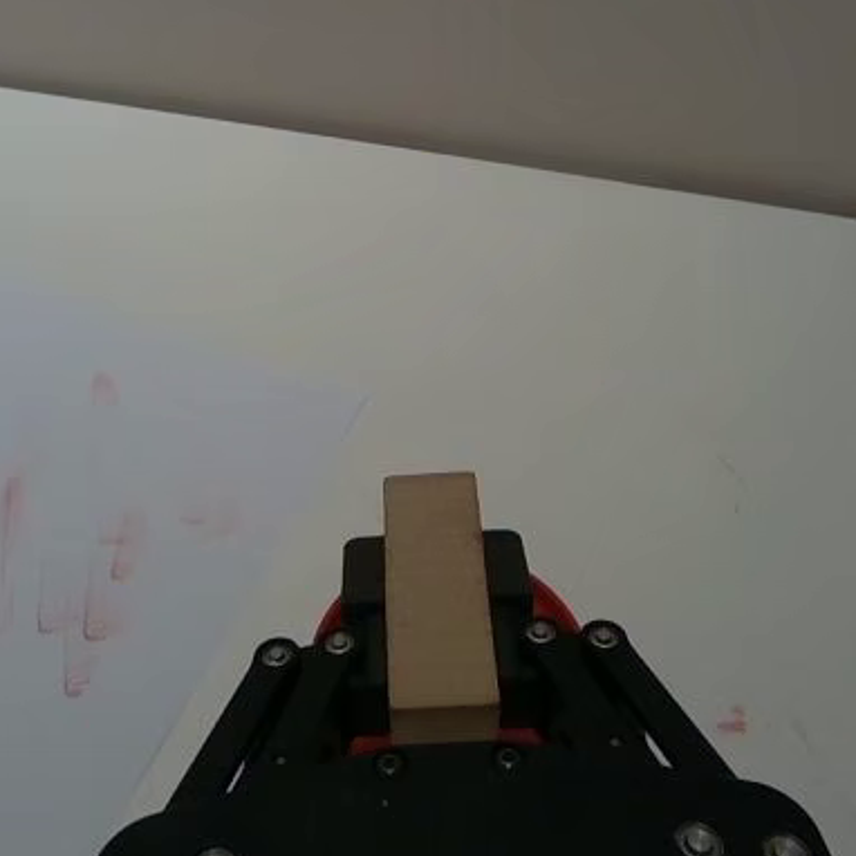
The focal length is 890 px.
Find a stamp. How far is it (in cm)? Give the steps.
Location: (438, 597)
Edge pixels: (385, 611), (490, 604)
Span in pixels = √((490 - 385)² + (611 - 604)²) = 105 px
Actual span ≈ 1.8 cm
Depth = focal length · actual span / span in pixels = 890 · 1.8 / 105 = 15.3 cm
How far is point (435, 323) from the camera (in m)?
0.300
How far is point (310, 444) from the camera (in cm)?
26.4
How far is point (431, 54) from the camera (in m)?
0.351
